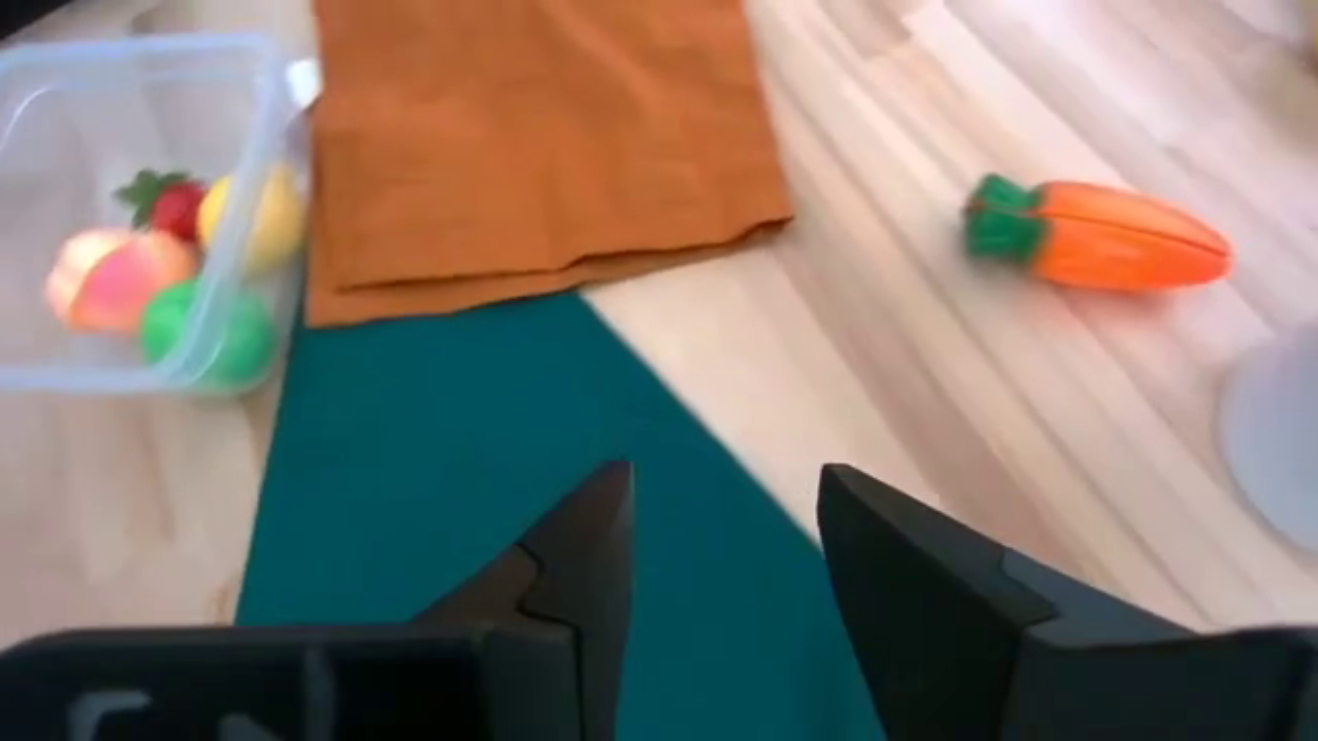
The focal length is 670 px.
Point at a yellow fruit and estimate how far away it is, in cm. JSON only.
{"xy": [281, 208], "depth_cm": 31.4}
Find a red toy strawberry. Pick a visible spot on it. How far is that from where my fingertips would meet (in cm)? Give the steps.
Where the fingertips would meet: pixel (718, 489), depth ≈ 10.9 cm
Red toy strawberry: pixel (161, 196), depth ≈ 32.4 cm
Ahead = object depth - fingertip depth = 32.4 - 10.9 = 21.5 cm
Right of the fingertips ≈ -25.1 cm
Down from the fingertips ≈ -10.6 cm
Total distance = sqrt(ahead^2 + right^2 + down^2) = sqrt(21.5^2 + (-25.1)^2 + (-10.6)^2) = 34.7 cm
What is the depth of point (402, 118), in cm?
33.5
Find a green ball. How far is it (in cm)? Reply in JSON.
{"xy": [244, 359], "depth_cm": 30.0}
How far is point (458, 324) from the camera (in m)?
0.31
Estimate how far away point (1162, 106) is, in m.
0.29
